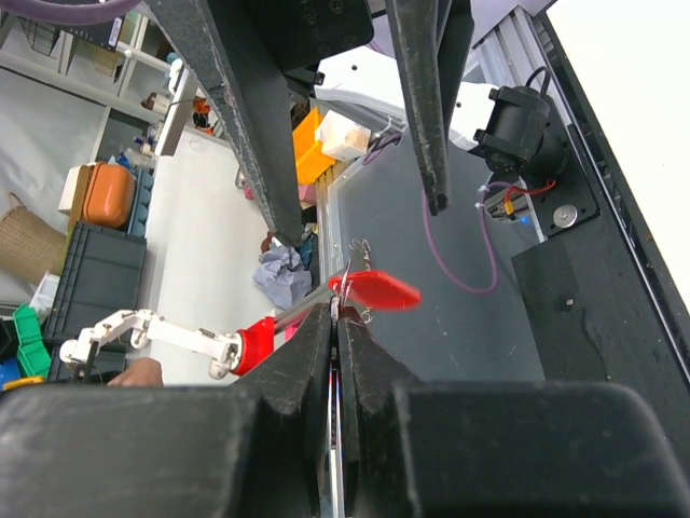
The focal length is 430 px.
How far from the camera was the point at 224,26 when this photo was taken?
115 mm

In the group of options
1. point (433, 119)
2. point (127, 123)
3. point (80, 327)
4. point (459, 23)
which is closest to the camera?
point (433, 119)

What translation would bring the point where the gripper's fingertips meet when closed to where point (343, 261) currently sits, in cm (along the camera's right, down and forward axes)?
(0.4, -1.0, 76.0)

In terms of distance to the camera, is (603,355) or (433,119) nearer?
(433,119)

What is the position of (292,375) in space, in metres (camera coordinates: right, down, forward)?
(-0.010, 0.023, 0.084)

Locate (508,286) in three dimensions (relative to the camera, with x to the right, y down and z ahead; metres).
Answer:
(0.223, 0.039, 0.569)

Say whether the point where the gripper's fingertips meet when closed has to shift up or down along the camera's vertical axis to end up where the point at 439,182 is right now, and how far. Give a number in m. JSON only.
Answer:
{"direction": "up", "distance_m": 0.038}

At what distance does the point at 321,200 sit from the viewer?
105.3 centimetres

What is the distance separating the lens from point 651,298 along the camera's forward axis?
431mm

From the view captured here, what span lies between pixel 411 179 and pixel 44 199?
2.436 meters

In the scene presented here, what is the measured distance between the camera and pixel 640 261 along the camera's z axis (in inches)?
17.63

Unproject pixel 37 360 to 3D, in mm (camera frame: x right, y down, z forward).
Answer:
(-1288, 436, 1768)

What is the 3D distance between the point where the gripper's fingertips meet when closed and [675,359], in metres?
0.418

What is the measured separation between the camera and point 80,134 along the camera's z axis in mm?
2660

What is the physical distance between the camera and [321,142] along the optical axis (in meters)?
0.963

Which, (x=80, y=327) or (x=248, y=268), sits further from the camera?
(x=248, y=268)

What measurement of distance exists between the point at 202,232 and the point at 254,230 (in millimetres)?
359

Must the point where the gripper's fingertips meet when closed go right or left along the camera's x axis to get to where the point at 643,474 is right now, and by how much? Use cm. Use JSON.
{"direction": "right", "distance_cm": 2.4}

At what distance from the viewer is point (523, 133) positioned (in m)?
0.460

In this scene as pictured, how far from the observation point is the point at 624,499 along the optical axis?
1.15 inches

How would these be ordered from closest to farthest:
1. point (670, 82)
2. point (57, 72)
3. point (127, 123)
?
point (670, 82) < point (57, 72) < point (127, 123)

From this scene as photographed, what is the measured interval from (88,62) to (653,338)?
3.133m

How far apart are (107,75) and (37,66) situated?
0.361m

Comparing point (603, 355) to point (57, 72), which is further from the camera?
point (57, 72)

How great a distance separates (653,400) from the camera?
1.336ft

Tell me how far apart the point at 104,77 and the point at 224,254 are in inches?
53.94

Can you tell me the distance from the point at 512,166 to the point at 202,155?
2.663m
